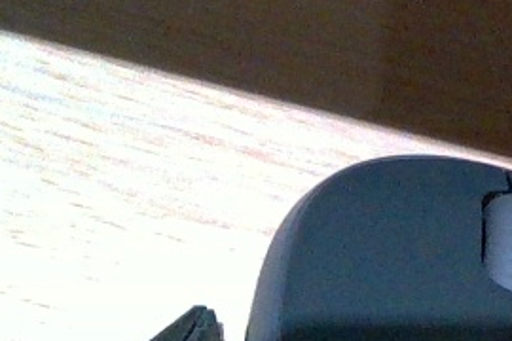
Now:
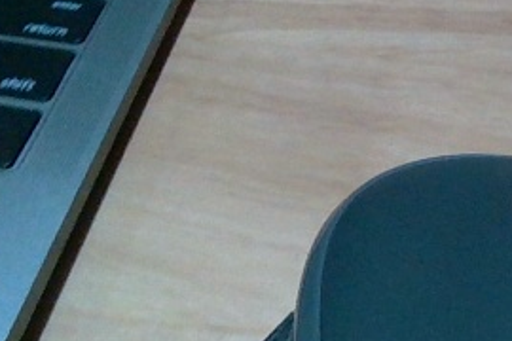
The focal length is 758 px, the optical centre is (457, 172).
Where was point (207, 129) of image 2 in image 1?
out of view
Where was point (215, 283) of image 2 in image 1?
out of view
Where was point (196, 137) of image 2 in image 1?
out of view
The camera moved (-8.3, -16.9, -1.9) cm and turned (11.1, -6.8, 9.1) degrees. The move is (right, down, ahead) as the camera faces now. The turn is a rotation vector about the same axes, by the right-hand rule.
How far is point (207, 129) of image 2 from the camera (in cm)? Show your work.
Match in image 1: out of view, so can't triangulate
Depth by eye ~ 19.4 cm
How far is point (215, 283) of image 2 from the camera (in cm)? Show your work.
Match in image 1: out of view, so can't triangulate
Depth by eye ~ 16.6 cm
